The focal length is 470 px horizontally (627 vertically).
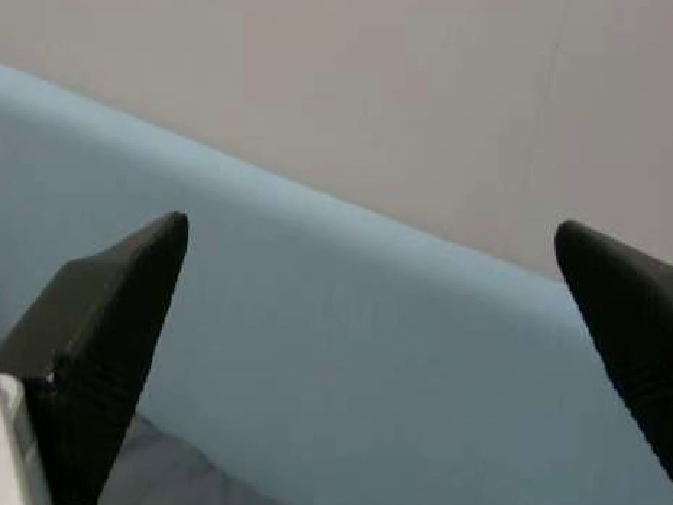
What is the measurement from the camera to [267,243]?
77.1 centimetres

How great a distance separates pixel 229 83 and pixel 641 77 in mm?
668

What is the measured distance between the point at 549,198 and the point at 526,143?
0.076 m

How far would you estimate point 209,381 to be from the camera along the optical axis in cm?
82.3

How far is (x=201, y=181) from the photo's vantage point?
787 mm

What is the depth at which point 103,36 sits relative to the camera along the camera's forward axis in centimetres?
88.3

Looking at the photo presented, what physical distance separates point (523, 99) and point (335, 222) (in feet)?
1.082

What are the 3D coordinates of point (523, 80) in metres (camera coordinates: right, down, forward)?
(0.292, -0.202, 0.730)

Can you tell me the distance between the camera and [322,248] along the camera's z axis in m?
0.743

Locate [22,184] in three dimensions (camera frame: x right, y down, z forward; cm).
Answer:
(-58.9, -9.6, 86.5)

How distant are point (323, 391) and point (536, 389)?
12.69 inches

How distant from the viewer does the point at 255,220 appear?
76.8cm

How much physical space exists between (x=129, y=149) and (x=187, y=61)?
16.3 centimetres

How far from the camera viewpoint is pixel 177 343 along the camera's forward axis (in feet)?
2.731

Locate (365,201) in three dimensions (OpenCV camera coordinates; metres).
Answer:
(0.051, -0.067, 0.826)

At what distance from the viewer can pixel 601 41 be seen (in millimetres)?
694

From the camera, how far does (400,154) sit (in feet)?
2.616

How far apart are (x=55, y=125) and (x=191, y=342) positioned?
384 mm
